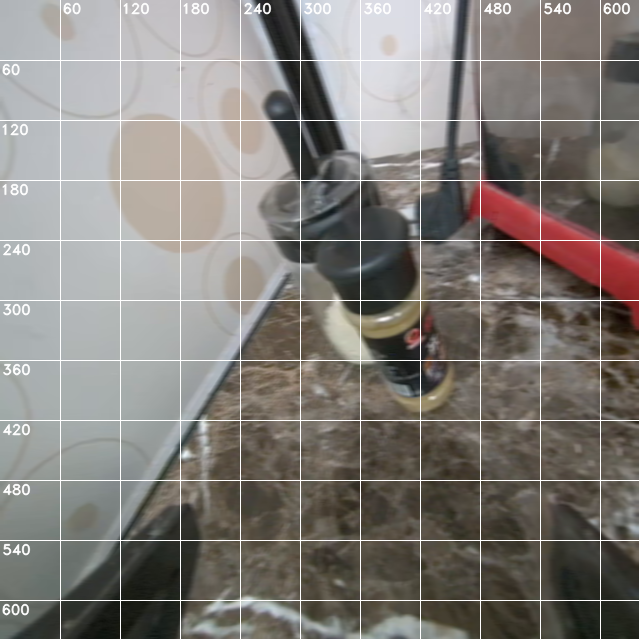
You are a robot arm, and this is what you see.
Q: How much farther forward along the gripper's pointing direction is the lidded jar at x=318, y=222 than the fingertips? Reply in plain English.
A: 10.5cm.
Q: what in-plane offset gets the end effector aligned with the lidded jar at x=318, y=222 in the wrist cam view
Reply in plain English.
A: Just 2.3cm left and 5.0cm up.
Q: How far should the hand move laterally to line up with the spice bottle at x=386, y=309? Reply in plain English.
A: Probably 0.8cm right.
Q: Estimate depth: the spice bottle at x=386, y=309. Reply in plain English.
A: It's 15.2cm away.
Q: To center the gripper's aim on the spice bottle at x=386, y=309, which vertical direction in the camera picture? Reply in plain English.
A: Go up to aim at the spice bottle at x=386, y=309.
